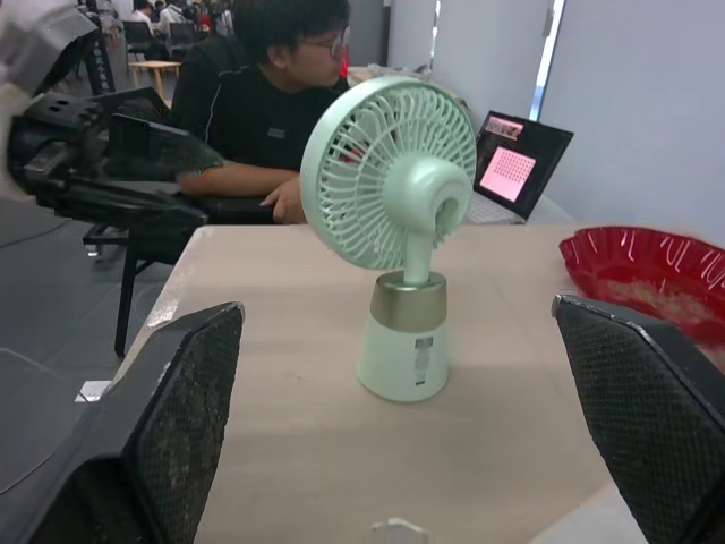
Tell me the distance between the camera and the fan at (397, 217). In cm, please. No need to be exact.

31

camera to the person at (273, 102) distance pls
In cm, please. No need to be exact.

91

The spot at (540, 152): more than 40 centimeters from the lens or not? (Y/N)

Y

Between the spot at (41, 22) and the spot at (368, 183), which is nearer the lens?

spot at (41, 22)

